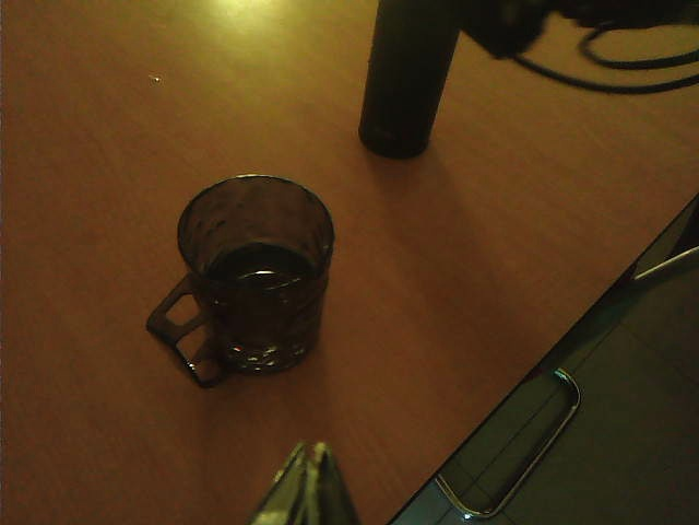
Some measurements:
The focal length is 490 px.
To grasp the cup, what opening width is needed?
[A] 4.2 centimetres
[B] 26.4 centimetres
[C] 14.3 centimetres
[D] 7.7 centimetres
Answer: [D] 7.7 centimetres
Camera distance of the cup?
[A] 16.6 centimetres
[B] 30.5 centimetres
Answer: [B] 30.5 centimetres
